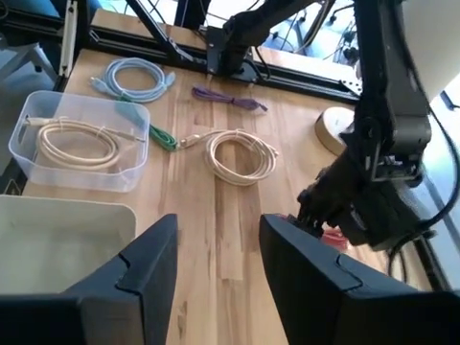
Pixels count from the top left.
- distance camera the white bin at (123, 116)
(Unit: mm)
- Around 555 mm.
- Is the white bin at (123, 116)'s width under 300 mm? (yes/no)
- yes
